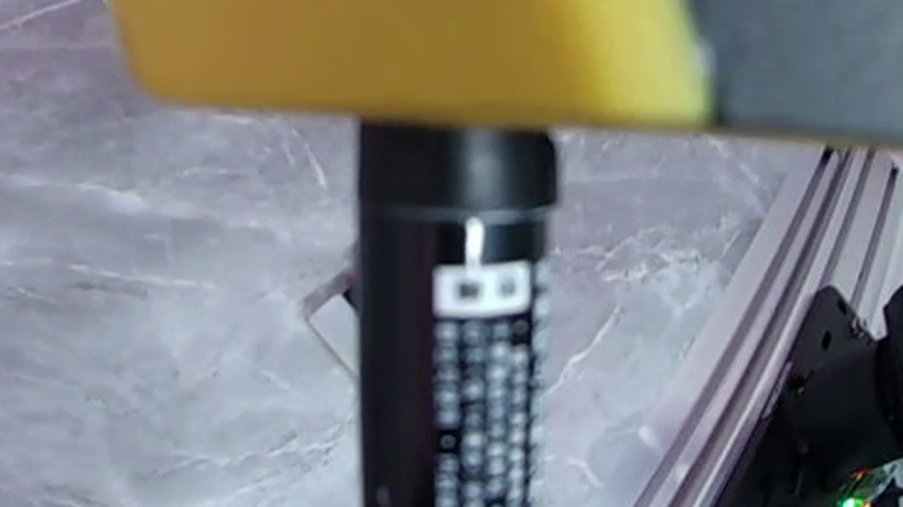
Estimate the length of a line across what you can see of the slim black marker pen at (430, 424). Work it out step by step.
True span ≈ 1.3 cm
Endpoints: (361, 424), (532, 426)
Apparent span = √((532 - 361)² + (426 - 424)²) = 171 px
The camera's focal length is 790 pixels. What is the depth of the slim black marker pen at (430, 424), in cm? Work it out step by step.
Distance from the camera = focal length · true span / apparent span = 790 · 1.3 / 171 = 6.0 cm
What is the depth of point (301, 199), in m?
0.304
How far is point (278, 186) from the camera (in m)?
0.302
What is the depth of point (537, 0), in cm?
3.1
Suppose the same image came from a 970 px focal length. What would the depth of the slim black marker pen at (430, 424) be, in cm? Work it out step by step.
Distance from the camera = focal length · true span / apparent span = 970 · 1.3 / 171 = 7.4 cm
